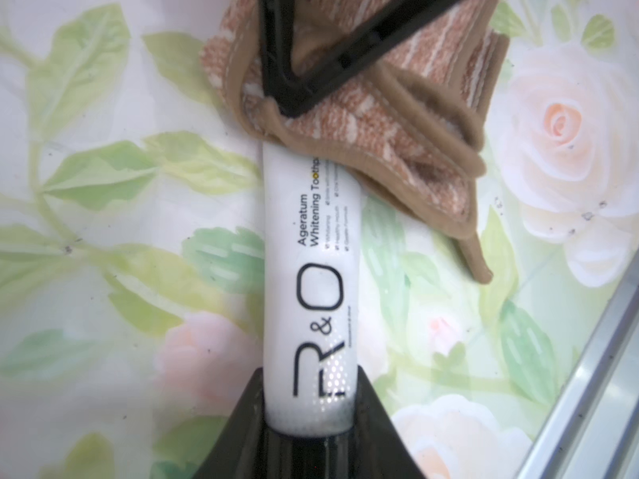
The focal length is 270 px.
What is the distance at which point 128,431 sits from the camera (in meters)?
0.09

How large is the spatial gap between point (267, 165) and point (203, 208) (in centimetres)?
2.8

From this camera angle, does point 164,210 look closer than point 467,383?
Yes

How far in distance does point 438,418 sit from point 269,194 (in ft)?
0.36

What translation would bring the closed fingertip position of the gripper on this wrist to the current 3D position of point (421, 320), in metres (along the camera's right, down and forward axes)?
(0.045, -0.016, 0.020)

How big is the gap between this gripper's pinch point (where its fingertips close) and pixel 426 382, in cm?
5.0

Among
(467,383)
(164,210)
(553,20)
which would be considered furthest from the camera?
(553,20)

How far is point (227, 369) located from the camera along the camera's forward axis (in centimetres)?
9.4

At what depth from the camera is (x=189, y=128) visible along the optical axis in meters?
0.10

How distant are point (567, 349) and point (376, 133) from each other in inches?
5.37

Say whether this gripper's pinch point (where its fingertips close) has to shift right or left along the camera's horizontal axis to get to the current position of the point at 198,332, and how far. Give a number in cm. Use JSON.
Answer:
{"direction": "left", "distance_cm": 4.1}

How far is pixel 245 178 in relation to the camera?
0.337ft

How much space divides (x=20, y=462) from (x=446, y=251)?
6.50 inches

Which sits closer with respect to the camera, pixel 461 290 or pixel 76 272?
pixel 76 272

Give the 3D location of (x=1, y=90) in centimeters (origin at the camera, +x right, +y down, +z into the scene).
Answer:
(-11.1, -4.8, 9.0)

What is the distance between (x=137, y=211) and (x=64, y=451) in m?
0.07

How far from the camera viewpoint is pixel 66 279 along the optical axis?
8.8cm

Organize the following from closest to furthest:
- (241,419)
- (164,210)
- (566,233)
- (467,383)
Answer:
(241,419) → (164,210) → (467,383) → (566,233)

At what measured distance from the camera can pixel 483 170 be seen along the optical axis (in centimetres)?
11.2

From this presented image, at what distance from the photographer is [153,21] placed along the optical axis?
0.340ft

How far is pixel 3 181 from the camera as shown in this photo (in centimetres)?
8.7

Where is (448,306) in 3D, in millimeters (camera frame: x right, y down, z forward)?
(57, 28, 120)

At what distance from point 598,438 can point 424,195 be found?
0.14 m

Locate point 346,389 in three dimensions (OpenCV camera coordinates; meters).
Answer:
(0.008, 0.040, 0.078)

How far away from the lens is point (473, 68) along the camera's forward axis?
0.12 meters

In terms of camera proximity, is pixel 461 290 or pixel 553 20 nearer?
pixel 461 290

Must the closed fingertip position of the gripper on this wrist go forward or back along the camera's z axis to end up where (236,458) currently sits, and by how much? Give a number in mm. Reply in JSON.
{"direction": "back", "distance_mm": 35}
